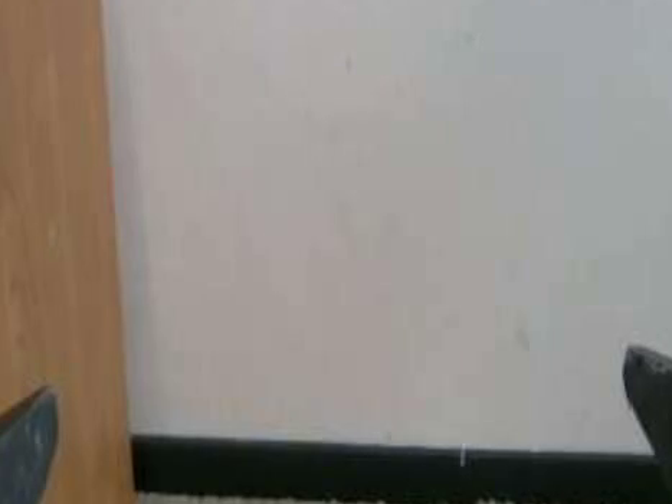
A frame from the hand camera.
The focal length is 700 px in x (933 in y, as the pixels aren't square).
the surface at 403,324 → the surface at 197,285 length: 0.22 m
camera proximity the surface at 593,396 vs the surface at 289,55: The surface at 289,55
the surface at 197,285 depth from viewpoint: 0.72 m
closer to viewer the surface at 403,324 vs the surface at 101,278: The surface at 101,278
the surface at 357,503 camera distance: 0.77 m
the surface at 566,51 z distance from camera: 0.68 m
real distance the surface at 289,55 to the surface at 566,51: 0.26 m
